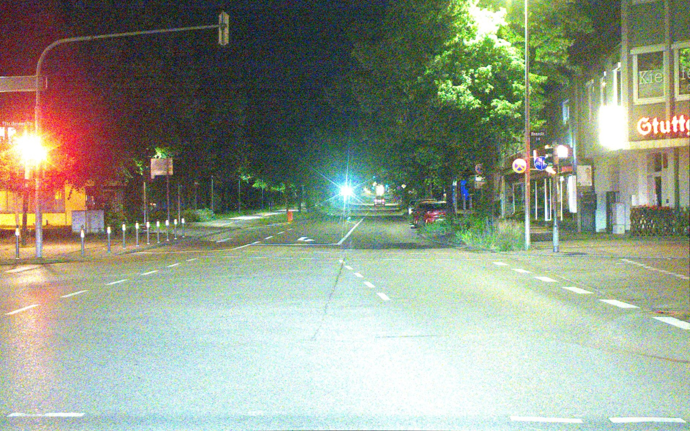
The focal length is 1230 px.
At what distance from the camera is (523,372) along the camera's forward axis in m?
11.0

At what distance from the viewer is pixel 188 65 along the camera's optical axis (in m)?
64.8

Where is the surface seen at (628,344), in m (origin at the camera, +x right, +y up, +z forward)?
(3.06, -1.42, 13.20)

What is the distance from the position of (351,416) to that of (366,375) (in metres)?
1.98

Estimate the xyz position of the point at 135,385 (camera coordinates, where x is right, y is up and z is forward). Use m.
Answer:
(-1.68, -1.41, 10.00)

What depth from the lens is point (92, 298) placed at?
60.8ft

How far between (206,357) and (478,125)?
3067 centimetres

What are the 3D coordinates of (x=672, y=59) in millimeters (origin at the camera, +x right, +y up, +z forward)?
(11063, 5069, 41356)

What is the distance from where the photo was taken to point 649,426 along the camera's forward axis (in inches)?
330

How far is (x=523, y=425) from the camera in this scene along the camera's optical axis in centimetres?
834

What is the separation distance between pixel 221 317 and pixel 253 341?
278 centimetres

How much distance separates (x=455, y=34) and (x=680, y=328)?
25444 millimetres

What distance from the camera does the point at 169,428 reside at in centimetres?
808

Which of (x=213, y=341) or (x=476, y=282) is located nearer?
(x=213, y=341)

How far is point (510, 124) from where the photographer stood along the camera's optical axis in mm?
41859

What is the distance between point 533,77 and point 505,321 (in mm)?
24873

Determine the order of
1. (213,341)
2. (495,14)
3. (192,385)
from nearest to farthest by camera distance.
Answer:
(192,385)
(213,341)
(495,14)

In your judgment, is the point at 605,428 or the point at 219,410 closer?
the point at 605,428

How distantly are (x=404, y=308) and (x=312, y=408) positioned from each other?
8.52 metres

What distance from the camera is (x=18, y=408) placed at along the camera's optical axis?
887cm

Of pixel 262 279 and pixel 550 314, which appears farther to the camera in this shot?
pixel 262 279

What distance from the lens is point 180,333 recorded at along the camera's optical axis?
1383 centimetres

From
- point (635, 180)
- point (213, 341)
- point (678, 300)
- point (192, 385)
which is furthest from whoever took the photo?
point (635, 180)
